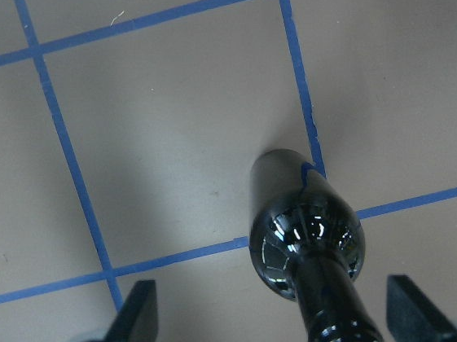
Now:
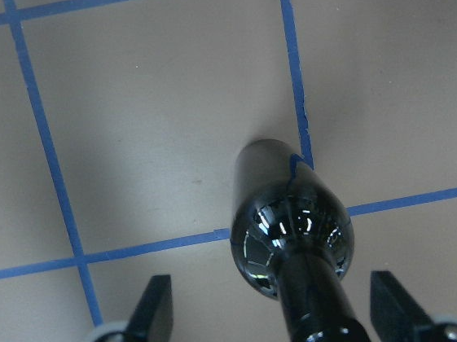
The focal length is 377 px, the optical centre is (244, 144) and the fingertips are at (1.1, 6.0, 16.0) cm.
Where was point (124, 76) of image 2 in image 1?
[140, 98]
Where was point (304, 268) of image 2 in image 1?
[318, 270]
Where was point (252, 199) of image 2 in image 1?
[267, 208]
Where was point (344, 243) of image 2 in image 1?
[356, 245]
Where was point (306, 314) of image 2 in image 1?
[320, 311]
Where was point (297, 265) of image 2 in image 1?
[312, 268]
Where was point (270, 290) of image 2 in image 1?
[289, 292]
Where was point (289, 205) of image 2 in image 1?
[302, 212]
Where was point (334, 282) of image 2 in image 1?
[346, 282]
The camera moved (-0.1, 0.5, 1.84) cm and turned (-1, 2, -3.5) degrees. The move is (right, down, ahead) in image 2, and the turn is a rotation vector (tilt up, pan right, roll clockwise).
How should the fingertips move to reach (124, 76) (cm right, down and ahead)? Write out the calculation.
Match in image 1: (140, 98)
Lens distortion: small
Without the rotation = (140, 98) rotated by (1, -2, 3.5) degrees = (129, 84)
Disparity in y = 84 - 76 = 8 px, too small to triangulate
Depth by eye ≈ 34.4 cm
Right of the camera = (x - centre x) · depth / focal length = (124 - 244) · 34.4 / 377 = -10.9 cm
Down from the camera = (y - centre y) · depth / focal length = (76 - 144) · 34.4 / 377 = -6.2 cm
Offset = (right, down, depth) - fingertips = (-10.9, -6.2, 34.4) - (1.1, 6.0, 16.0) = (-12.0, -12.2, 18.4) cm
If I closed now, would that point be between the fingertips? no
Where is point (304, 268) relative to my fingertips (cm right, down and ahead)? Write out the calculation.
Match in image 1: (318, 270)
Lens distortion: small
Without the rotation = (318, 270) rotated by (1, -2, 3.5) degrees = (297, 266)
Disparity in x = 297 - 304 = -7 px, too small to triangulate
Depth by eye ≈ 16.8 cm
Right of the camera = (x - centre x) · depth / focal length = (304 - 244) · 16.8 / 377 = 2.7 cm
Down from the camera = (y - centre y) · depth / focal length = (268 - 144) · 16.8 / 377 = 5.5 cm
Offset = (right, down, depth) - fingertips = (2.7, 5.5, 16.8) - (1.1, 6.0, 16.0) = (1.6, -0.5, 0.8) cm
If I closed now, would that point be between the fingertips? maybe
